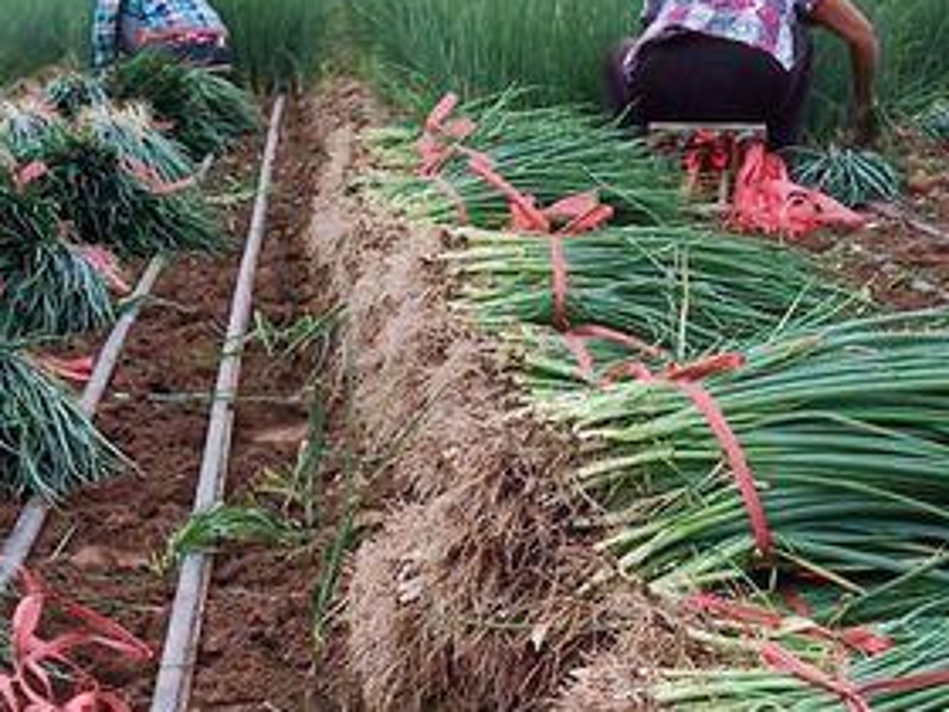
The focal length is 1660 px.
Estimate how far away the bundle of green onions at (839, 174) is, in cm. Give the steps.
Endpoints: (790, 164), (903, 188)
Physical span ~ 33.4 cm
Apparent span = sqrt((903 - 790)**2 + (188 - 164)**2) = 116 px
Distance from the camera = focal length * physical span / apparent span = 1660 * 33.4 / 116 = 478.0 cm
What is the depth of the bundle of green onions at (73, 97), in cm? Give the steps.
Endpoints: (47, 102), (102, 80)
Physical span ~ 22.7 cm
Apparent span = sqrt((102 - 47)**2 + (102 - 80)**2) = 59 px
Distance from the camera = focal length * physical span / apparent span = 1660 * 22.7 / 59 = 638.7 cm
